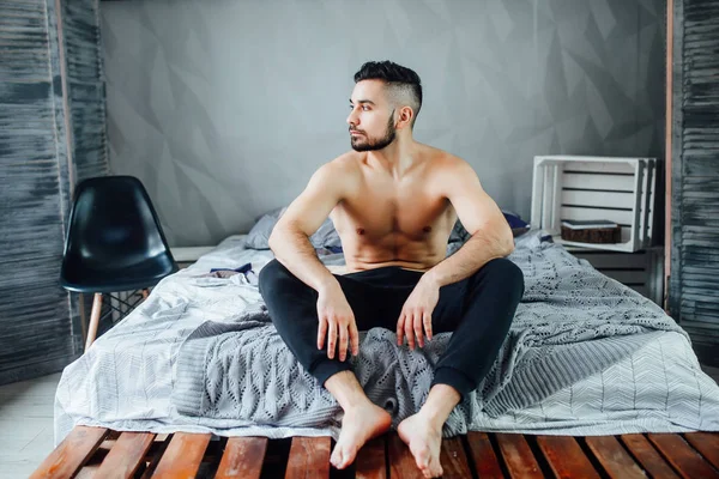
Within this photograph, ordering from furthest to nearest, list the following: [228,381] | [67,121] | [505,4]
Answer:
[505,4] > [67,121] > [228,381]

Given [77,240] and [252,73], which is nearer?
[77,240]

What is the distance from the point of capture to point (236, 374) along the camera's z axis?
1887 mm

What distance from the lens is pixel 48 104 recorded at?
9.85 ft

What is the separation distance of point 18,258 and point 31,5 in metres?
1.02

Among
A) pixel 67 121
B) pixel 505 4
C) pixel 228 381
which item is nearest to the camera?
pixel 228 381

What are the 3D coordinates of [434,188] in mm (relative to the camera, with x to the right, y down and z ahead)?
(227, -155, 2207)

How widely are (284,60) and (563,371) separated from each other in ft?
8.54

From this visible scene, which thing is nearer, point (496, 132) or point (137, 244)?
point (137, 244)

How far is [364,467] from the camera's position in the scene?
1.62 meters

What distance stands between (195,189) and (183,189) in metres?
0.07

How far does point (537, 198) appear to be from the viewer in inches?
152

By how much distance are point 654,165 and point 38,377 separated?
9.85 ft

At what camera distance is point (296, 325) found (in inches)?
72.0

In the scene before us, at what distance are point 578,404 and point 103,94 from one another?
2981 mm

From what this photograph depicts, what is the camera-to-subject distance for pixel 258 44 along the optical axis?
3.91 metres

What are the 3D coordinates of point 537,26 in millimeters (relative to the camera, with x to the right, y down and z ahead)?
(951, -1137, 3885)

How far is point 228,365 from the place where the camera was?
190 centimetres

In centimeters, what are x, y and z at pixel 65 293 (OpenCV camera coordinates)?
(-125, 23, 309)

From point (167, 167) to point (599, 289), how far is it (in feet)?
8.14

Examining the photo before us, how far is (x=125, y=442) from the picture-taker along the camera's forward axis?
1801mm

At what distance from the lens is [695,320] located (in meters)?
3.06

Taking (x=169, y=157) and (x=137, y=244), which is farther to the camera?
(x=169, y=157)
